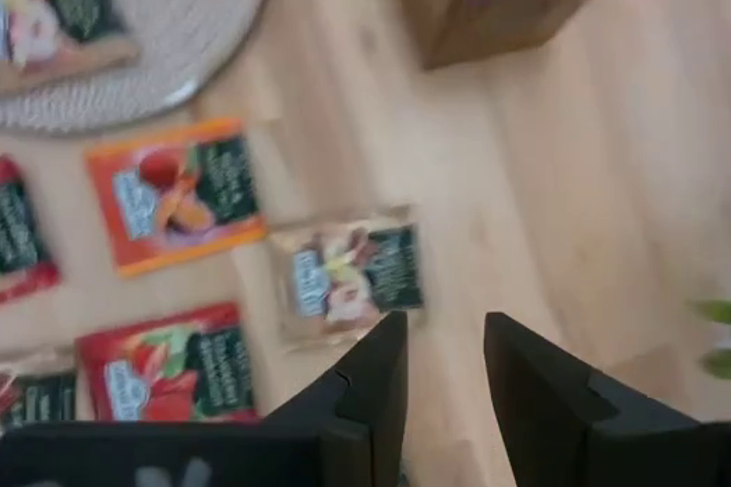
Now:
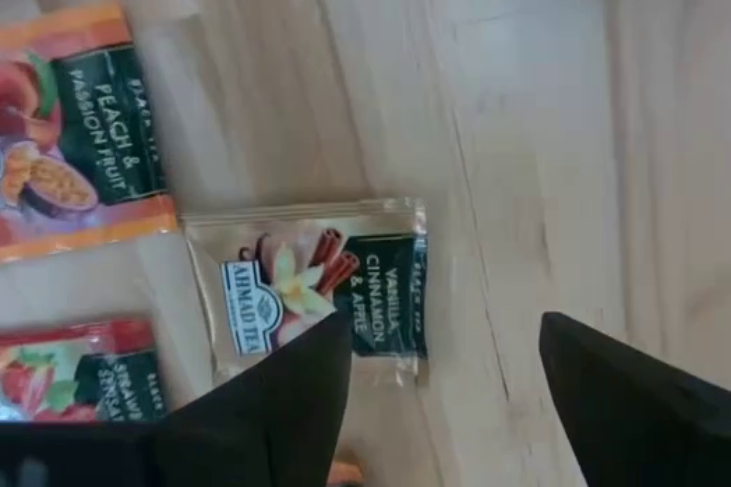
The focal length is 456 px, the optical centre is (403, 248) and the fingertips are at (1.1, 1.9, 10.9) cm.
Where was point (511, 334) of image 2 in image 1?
[473, 288]
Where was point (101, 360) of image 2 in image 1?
[203, 335]
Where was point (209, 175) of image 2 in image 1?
[283, 201]
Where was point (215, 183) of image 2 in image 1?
[285, 205]
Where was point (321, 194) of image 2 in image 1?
[351, 207]
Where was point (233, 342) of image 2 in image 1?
[297, 309]
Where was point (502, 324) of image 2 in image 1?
[467, 281]
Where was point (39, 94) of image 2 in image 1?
[186, 164]
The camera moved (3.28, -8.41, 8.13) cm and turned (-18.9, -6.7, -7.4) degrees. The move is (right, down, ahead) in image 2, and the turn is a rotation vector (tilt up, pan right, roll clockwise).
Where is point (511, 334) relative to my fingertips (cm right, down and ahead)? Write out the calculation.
Same point in image 1: (473, 288)
Lens distortion: small
Without the rotation = (473, 288) rotated by (18.9, 6.7, 7.4) degrees = (535, 148)
Shift in y = 148 - 334 = -186 px
Pixels from centre = 148 - 248 = -100 px
Depth = (focal length * move down - pixels from centre * move ahead) / shift = (456 * (-8.41) - (-100) * 8.13) / (-186) = (-3834.96 - (-813)) / (-186) = -3021.96 / (-186) = 16.2 cm
Right of the camera = (x - centre x) * depth / focal length = (511 - 403) * 16.2 / 456 = 3.8 cm
Down from the camera = (y - centre y) * depth / focal length = (334 - 248) * 16.2 / 456 = 3.1 cm
From the fingertips = (right, down, depth) - fingertips = (3.8, 3.1, 16.2) - (1.1, 1.9, 10.9) = (2.7, 1.2, 5.3) cm
Between the fingers? no
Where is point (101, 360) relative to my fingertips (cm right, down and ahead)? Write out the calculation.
Same point in image 1: (203, 335)
Lens distortion: small
Without the rotation = (203, 335) rotated by (18.9, 6.7, 7.4) degrees = (264, 161)
Shift in y = 161 - 360 = -199 px
Pixels from centre = 161 - 248 = -87 px
Depth = (focal length * move down - pixels from centre * move ahead) / shift = (456 * (-8.41) - (-87) * 8.13) / (-199) = (-3834.96 - (-707.31)) / (-199) = -3127.65 / (-199) = 15.7 cm
Right of the camera = (x - centre x) * depth / focal length = (101 - 403) * 15.7 / 456 = -10.4 cm
Down from the camera = (y - centre y) * depth / focal length = (360 - 248) * 15.7 / 456 = 3.9 cm
From the fingertips = (right, down, depth) - fingertips = (-10.4, 3.9, 15.7) - (1.1, 1.9, 10.9) = (-11.5, 2.0, 4.8) cm
Between the fingers? no
